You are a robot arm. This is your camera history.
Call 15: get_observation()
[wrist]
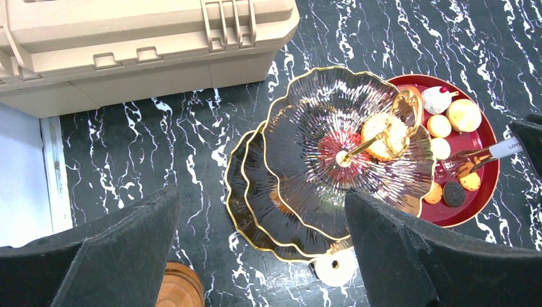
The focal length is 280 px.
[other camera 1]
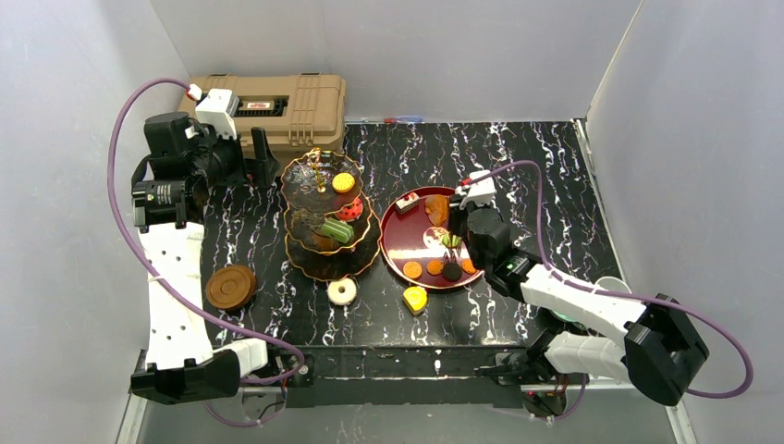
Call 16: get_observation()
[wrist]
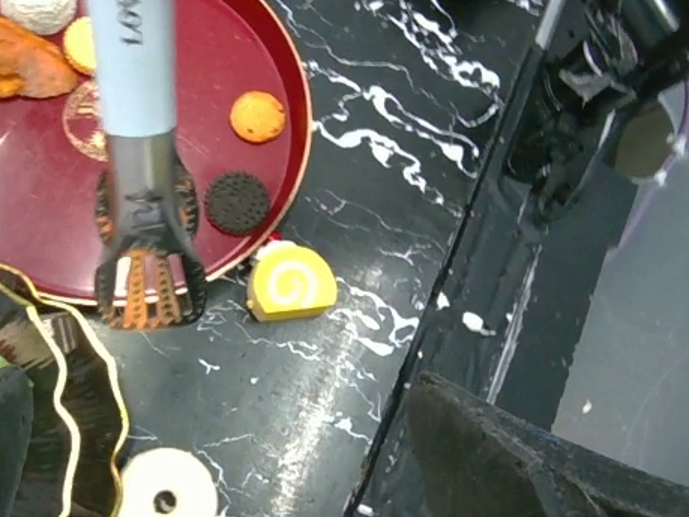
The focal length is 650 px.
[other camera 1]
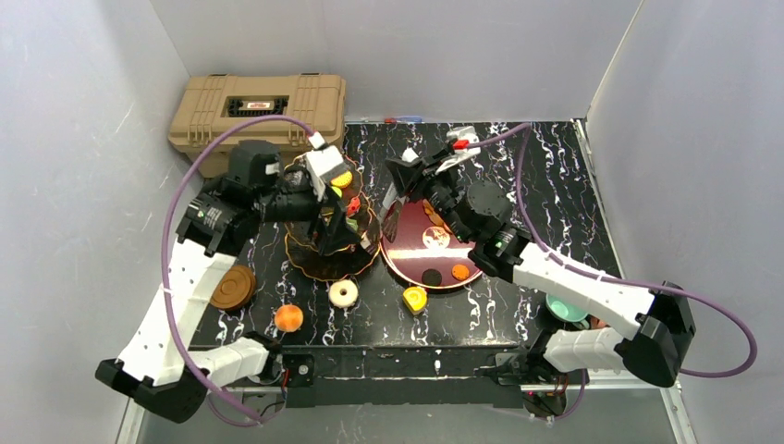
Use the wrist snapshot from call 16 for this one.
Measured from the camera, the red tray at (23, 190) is 44.5 centimetres away.
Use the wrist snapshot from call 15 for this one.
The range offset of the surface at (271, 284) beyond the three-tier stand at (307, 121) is 20.7 centimetres.
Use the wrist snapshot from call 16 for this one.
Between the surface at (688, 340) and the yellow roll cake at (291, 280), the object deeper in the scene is the surface at (688, 340).
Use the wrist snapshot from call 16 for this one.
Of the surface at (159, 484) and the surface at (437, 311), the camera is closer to the surface at (159, 484).
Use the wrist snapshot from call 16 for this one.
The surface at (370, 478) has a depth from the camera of 47.3 centimetres.
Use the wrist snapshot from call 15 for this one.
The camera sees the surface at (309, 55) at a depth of 56.6 centimetres.
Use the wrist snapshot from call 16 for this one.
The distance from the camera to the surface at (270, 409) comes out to 46.2 centimetres.
